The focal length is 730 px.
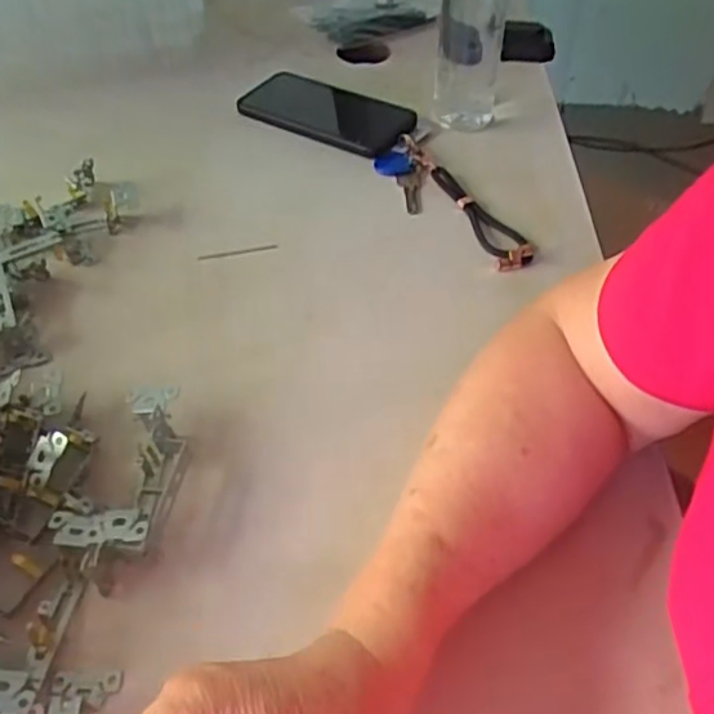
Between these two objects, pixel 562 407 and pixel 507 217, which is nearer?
pixel 562 407

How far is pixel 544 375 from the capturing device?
38.0 cm

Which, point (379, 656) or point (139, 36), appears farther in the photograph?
point (139, 36)

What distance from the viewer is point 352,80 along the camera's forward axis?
827 mm

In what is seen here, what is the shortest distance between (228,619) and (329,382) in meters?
0.17

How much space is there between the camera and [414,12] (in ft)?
2.89

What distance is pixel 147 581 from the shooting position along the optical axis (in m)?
0.39

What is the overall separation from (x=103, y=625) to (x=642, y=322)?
0.31 metres

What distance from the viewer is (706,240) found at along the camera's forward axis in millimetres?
305

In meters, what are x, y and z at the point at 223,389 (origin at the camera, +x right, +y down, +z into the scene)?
(-0.087, 0.021, 0.479)

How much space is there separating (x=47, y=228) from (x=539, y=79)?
517mm

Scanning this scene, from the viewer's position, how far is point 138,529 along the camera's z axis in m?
0.38

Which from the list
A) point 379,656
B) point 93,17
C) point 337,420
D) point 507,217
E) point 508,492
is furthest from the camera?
point 93,17

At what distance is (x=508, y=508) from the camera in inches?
13.78

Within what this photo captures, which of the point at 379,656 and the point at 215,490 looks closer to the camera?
the point at 379,656

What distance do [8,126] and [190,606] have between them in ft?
1.86

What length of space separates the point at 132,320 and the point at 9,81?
35.9 centimetres

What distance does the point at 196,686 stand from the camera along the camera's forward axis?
265 mm

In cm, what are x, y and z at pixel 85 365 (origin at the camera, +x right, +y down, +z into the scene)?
(-17.9, 0.6, 48.4)

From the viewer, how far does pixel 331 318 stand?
527 millimetres

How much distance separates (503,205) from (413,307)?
15.2cm

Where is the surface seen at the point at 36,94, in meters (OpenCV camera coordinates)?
(-0.320, -0.262, 0.731)

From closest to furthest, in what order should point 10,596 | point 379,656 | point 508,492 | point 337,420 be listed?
point 379,656
point 508,492
point 10,596
point 337,420
